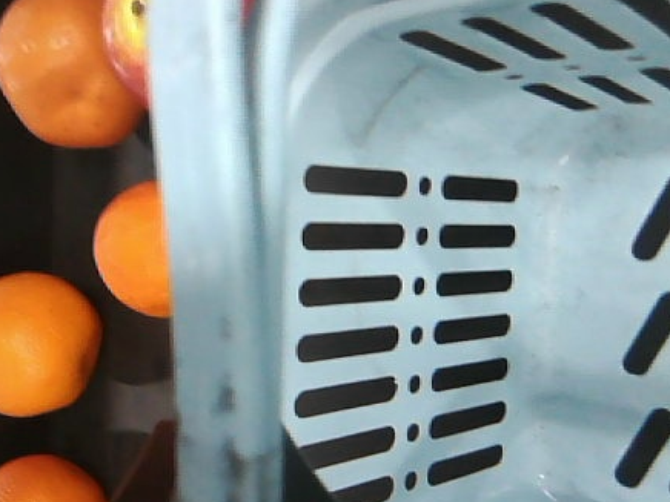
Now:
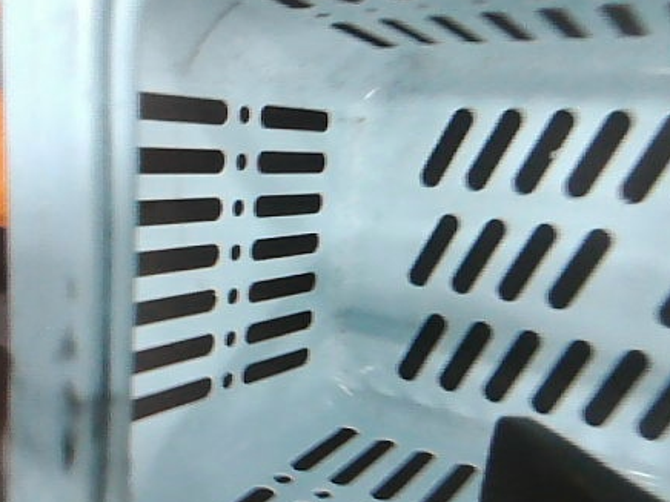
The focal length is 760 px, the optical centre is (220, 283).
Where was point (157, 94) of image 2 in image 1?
[330, 167]
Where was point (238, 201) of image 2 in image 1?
[419, 279]
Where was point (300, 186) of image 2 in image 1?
[487, 262]
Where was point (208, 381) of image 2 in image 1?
[389, 481]
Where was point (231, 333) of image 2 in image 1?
[413, 426]
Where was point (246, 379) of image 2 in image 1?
[432, 480]
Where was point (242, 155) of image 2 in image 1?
[422, 229]
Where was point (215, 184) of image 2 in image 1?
[394, 261]
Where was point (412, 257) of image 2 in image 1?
[626, 341]
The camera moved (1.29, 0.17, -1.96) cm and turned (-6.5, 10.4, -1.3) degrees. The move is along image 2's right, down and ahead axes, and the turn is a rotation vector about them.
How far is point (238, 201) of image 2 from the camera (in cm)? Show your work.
In image 1: (419, 279)
Lens distortion: small
With the camera's turn undone = (419, 279) rotated by (6.5, -10.4, 1.3) degrees = (278, 196)
Shift in x = 278 - 238 = 40 px
Pixels from centre = 278 - 220 = 58 px
Depth = (focal length * move right - pixels from centre * move ahead) / shift = (760 * 1.29 - 58 * (-1.96)) / 40 = (980.4 - (-113.68)) / 40 = 1094.08 / 40 = 27.4 cm
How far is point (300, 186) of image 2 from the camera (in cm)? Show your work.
In image 1: (487, 262)
Lens distortion: small
With the camera's turn undone = (487, 262) rotated by (6.5, -10.4, 1.3) degrees = (343, 182)
Shift in x = 343 - 300 = 43 px
Pixels from centre = 343 - 220 = 123 px
Depth = (focal length * move right - pixels from centre * move ahead) / shift = (760 * 1.29 - 123 * (-1.96)) / 43 = (980.4 - (-241.08)) / 43 = 1221.48 / 43 = 28.4 cm
